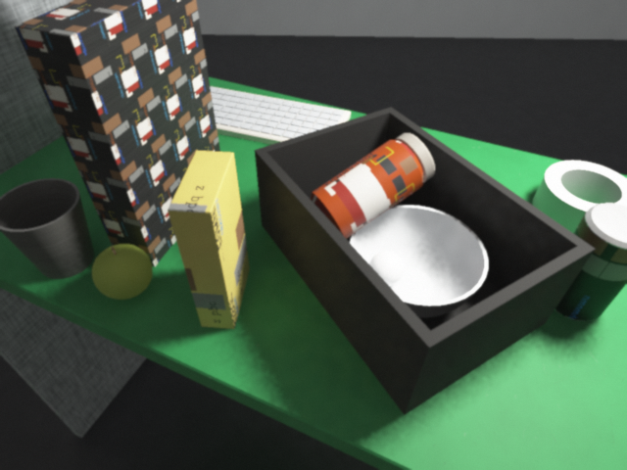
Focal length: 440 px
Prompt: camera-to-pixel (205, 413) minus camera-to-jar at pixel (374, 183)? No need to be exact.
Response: Taking the jar at pixel (374, 183) as the reference, pixel (205, 413) is farther away by 62 cm.

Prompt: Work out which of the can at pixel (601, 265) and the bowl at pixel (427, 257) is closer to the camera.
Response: Comparing the can at pixel (601, 265) with the bowl at pixel (427, 257), the nearer to the camera is the can.

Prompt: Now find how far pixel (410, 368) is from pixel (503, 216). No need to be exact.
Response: A straight line from pixel (503, 216) to pixel (410, 368) would be 21 cm long.

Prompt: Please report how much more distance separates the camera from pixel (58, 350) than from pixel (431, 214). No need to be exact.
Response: Relative to pixel (431, 214), pixel (58, 350) is further back by 36 cm.

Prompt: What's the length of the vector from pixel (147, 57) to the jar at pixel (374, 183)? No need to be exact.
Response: distance from pixel (147, 57) to the jar at pixel (374, 183) is roughly 26 cm

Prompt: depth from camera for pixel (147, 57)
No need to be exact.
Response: In this image, the depth of pixel (147, 57) is roughly 44 cm.

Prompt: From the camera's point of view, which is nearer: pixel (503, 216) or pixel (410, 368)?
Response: Comparing pixel (503, 216) with pixel (410, 368), the nearer to the camera is pixel (410, 368).

